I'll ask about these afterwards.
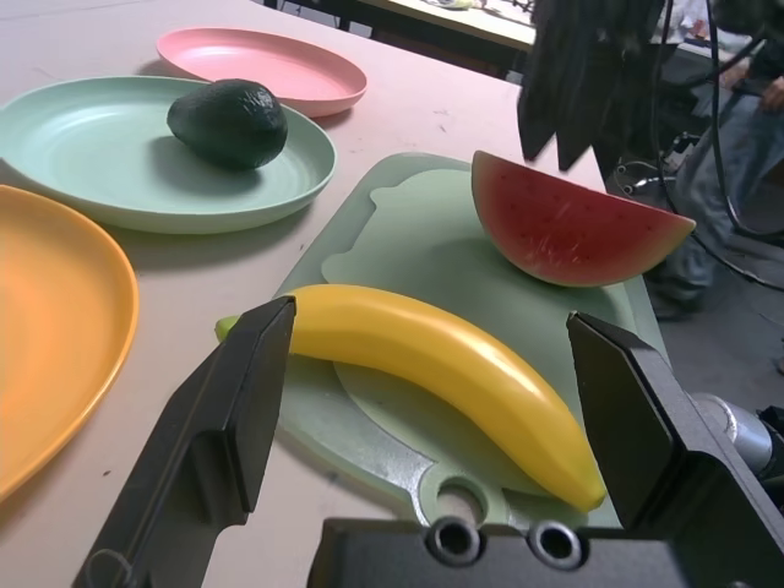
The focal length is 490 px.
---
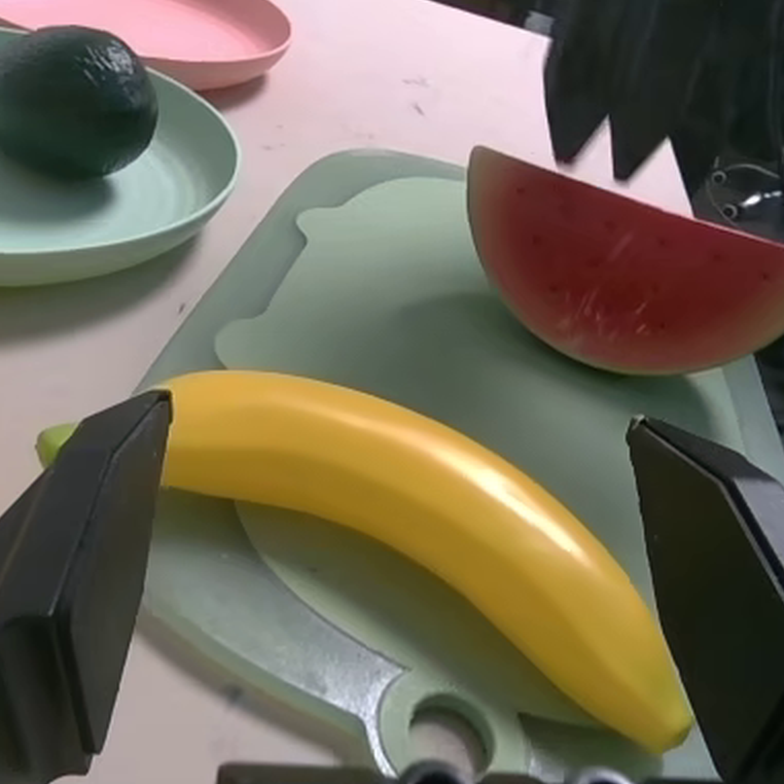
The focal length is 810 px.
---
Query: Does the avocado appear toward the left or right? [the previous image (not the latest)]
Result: left
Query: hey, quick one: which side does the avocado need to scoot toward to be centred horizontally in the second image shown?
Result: right
